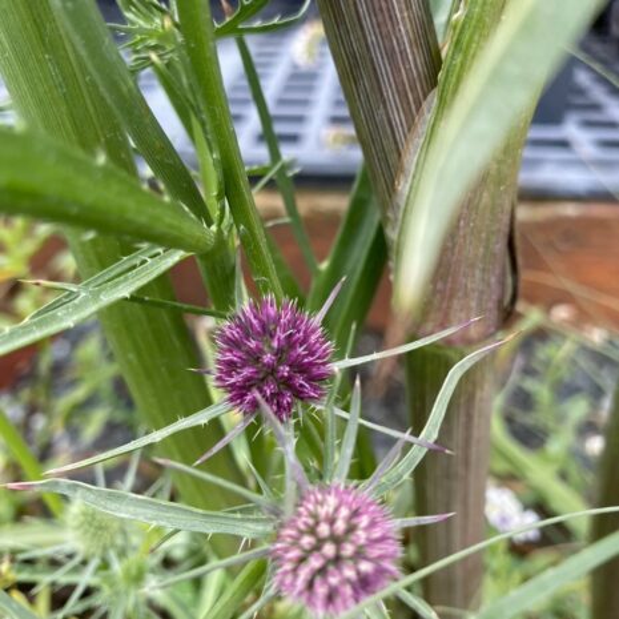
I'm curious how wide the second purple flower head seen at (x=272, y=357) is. 1.3 cm
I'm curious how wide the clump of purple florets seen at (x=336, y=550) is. 1.2 cm
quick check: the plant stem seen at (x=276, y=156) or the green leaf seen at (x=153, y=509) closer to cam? The green leaf
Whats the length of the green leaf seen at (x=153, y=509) 2.7 cm
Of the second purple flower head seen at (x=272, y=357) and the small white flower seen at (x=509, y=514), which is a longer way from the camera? The small white flower
